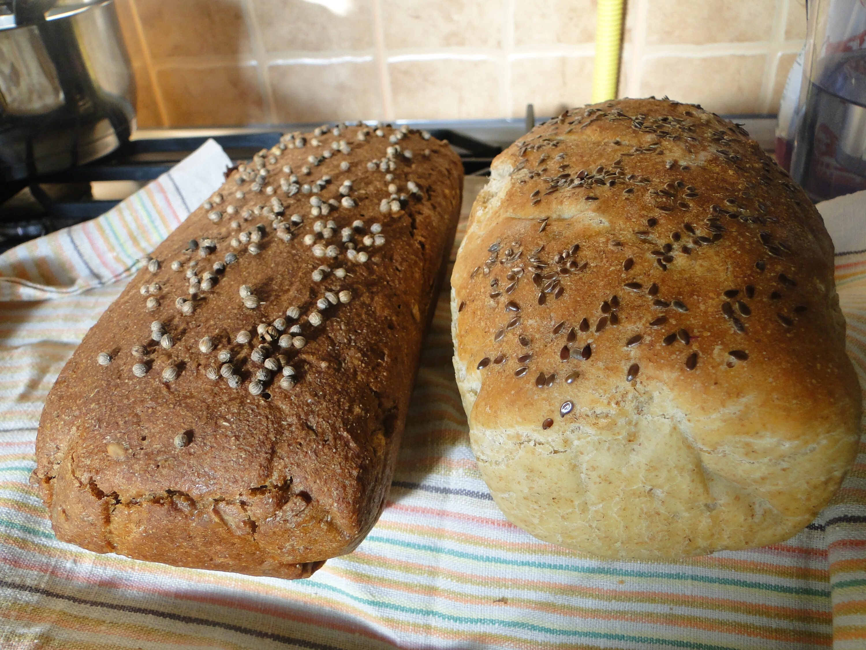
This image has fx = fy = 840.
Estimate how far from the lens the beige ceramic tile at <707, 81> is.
Roughly 68 cm.
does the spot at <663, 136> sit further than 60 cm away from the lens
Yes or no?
No.
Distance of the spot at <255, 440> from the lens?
Roughly 38 cm.
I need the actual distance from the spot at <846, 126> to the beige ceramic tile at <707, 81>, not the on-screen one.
Roughly 19 cm.
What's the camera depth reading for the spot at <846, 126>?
Roughly 50 cm.
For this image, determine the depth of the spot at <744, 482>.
Roughly 35 cm.
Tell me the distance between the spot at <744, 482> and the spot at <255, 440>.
Roughly 21 cm.
